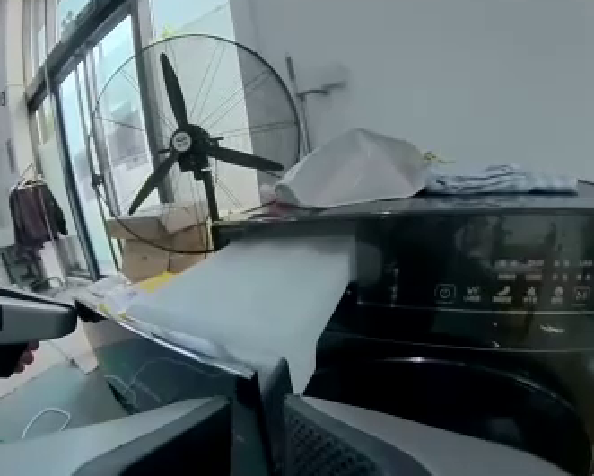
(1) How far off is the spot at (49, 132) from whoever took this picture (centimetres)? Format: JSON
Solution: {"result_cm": 230.0}
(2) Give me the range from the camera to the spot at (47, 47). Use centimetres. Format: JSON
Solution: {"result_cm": 191.7}
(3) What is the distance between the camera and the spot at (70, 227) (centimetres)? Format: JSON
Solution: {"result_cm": 249.0}
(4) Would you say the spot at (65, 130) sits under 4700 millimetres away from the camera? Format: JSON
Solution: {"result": true}
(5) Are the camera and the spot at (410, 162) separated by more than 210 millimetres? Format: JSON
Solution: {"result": true}
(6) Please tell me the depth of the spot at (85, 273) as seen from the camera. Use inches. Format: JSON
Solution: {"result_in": 103.8}
